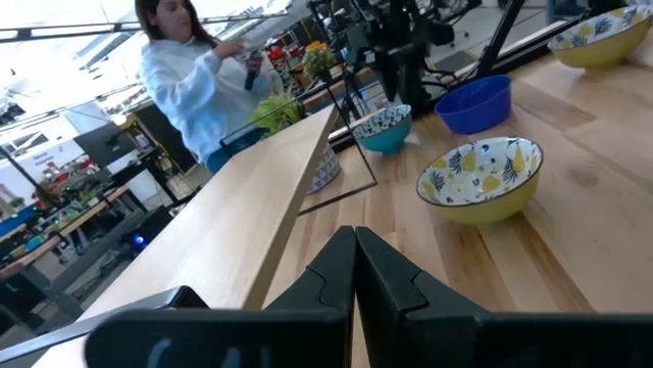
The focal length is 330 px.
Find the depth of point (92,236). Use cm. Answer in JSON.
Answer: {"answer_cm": 342.6}
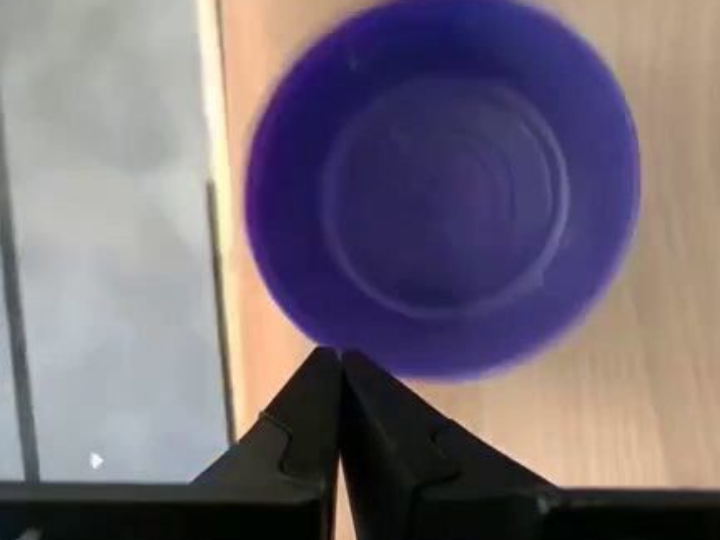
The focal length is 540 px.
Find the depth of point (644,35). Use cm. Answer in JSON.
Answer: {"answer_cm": 18.7}
